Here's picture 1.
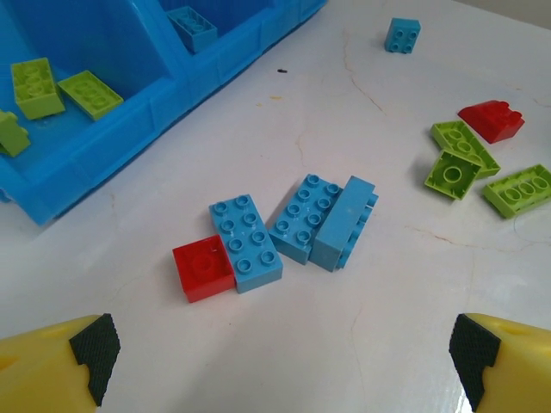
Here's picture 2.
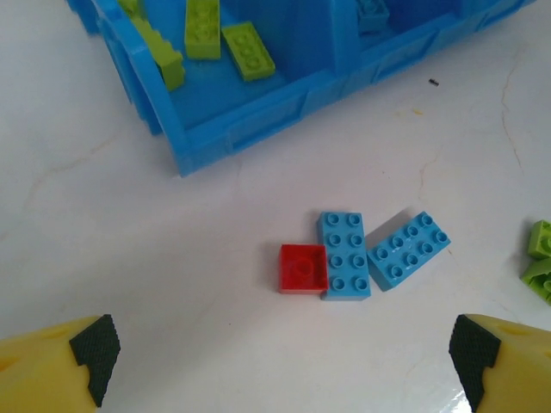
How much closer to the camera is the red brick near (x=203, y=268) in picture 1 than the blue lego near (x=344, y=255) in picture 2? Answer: 3.5 cm
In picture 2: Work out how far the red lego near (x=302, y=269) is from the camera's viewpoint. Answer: about 23.4 cm
